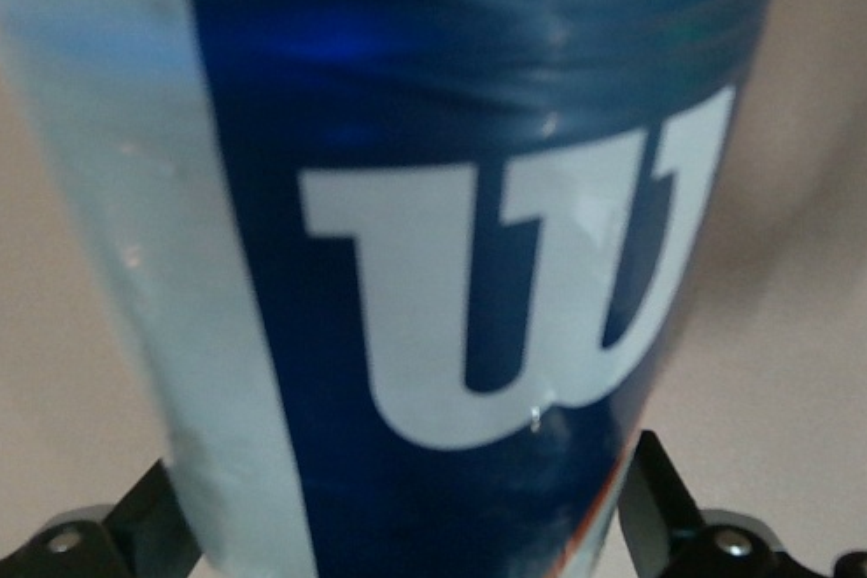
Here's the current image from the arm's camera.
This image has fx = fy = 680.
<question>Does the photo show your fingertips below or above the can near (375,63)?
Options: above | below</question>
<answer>below</answer>
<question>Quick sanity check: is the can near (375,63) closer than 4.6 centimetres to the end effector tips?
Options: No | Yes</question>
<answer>No</answer>
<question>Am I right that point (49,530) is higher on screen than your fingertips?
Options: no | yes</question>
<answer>no</answer>
